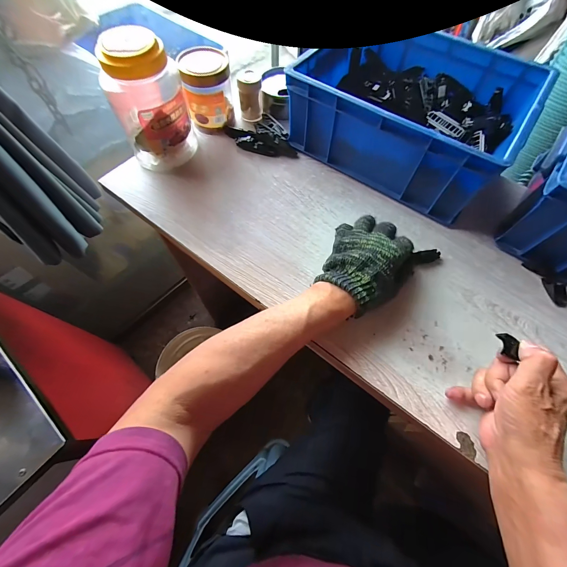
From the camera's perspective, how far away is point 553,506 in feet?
0.729

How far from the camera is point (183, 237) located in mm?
426

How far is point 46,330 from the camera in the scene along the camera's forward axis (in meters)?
0.635

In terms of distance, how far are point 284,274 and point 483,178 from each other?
0.292 m

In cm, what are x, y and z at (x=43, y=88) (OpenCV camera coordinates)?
(-60.2, -49.0, 68.7)

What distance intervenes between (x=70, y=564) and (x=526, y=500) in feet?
1.108

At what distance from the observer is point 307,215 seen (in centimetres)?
45.3

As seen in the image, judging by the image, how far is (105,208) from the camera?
1056 millimetres

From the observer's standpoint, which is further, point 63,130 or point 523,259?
point 63,130

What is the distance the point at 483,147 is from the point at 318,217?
10.59 inches

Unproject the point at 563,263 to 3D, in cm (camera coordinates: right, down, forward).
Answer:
(39.3, -2.9, 38.3)

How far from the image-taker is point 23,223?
0.426 metres

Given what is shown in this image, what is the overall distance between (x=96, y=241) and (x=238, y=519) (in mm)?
1102

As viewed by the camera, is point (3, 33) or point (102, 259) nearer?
point (3, 33)

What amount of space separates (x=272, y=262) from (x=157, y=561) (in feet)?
1.062

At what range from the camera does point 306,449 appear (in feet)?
1.734

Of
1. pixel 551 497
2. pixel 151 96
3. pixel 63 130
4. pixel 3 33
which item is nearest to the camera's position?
pixel 551 497

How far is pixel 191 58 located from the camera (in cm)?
45.5

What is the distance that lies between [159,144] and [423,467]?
1.147 m

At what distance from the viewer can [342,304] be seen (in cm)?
32.7

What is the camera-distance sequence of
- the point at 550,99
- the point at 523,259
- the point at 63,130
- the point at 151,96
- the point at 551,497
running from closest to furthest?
1. the point at 551,497
2. the point at 523,259
3. the point at 151,96
4. the point at 63,130
5. the point at 550,99

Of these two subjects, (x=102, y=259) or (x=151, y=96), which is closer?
(x=151, y=96)

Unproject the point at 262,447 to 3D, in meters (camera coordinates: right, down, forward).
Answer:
(-0.072, 0.554, 0.926)
